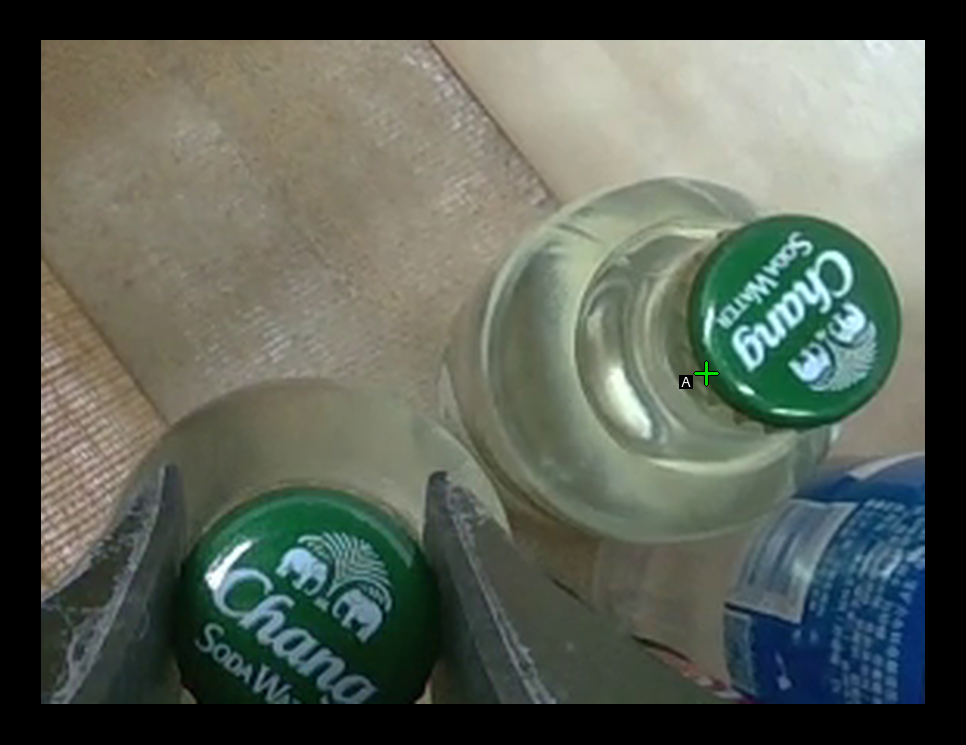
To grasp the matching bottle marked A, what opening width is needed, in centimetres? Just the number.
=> 6.1
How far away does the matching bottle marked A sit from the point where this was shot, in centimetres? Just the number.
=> 15.0
